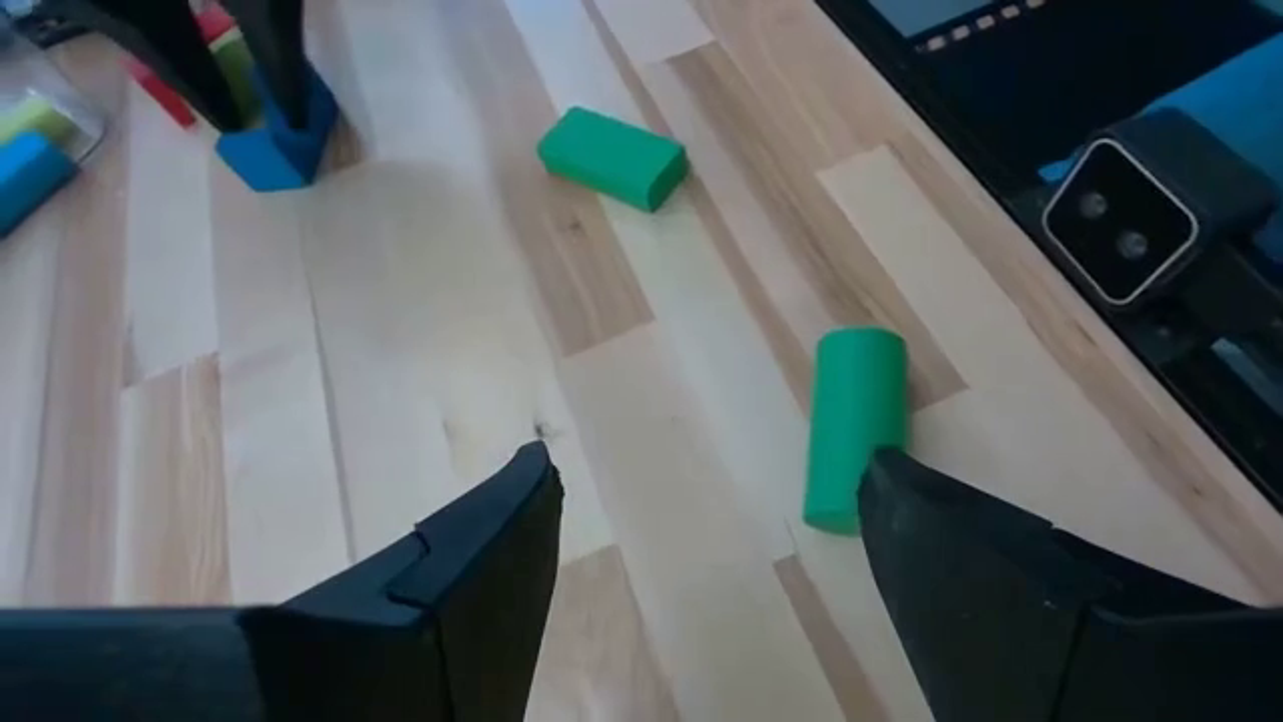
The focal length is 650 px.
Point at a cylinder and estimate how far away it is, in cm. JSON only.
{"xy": [863, 353], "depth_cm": 20.2}
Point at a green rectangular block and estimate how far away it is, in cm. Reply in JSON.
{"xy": [598, 151], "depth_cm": 27.8}
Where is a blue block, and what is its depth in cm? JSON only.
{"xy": [37, 167], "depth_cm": 33.2}
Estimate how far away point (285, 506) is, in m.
0.238
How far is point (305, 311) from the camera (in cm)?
27.9
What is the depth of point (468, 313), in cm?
26.6
